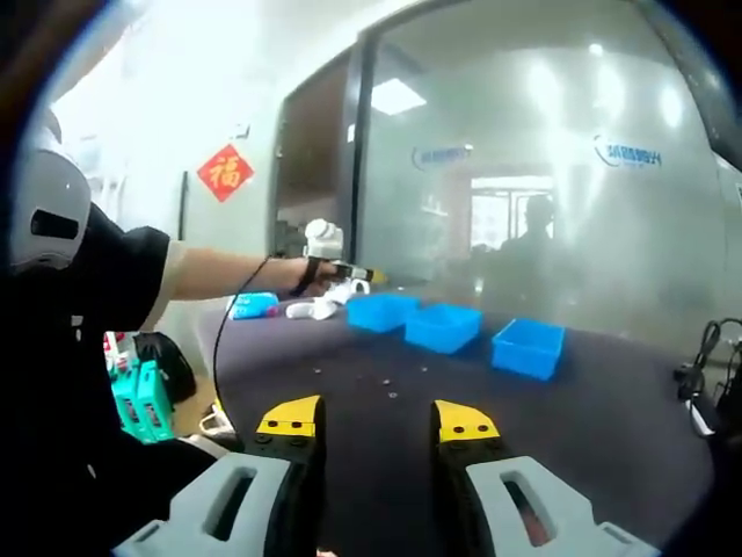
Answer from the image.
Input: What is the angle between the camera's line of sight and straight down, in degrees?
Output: 82
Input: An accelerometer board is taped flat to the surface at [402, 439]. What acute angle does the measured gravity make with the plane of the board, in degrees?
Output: 90
